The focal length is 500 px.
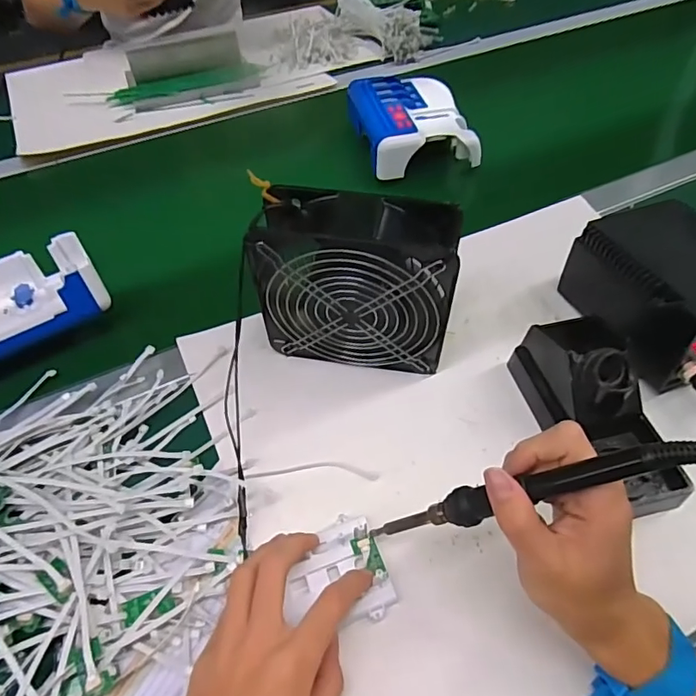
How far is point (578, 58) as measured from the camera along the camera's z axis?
1.320 meters

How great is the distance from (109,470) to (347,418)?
0.191 meters

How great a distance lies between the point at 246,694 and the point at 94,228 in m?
0.709

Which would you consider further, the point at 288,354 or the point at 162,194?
the point at 162,194

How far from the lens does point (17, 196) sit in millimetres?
693

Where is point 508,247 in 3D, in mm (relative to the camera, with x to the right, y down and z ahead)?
(175, -111, 549)

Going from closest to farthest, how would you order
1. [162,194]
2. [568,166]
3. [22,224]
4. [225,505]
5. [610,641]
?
[610,641]
[225,505]
[22,224]
[162,194]
[568,166]

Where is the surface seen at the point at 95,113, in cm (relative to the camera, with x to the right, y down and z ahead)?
(-36.8, -34.1, 73.0)

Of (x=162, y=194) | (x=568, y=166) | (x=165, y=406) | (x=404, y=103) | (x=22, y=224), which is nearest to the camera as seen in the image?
(x=165, y=406)

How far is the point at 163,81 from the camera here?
780 mm

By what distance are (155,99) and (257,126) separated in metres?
0.173

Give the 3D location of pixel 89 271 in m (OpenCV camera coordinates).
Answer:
(-0.229, -0.067, 0.444)

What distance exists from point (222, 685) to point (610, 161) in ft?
5.243

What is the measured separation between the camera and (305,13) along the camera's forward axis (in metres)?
0.930

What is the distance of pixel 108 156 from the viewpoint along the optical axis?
0.742 metres

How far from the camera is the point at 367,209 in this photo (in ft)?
1.144

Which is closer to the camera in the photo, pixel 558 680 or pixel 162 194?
pixel 558 680

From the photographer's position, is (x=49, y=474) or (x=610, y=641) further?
(x=49, y=474)

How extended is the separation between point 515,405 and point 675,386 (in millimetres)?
128

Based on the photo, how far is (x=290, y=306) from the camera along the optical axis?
1.293 feet

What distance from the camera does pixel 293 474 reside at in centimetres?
39.7

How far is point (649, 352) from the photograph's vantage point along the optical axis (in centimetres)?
41.1

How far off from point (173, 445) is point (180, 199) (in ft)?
1.829
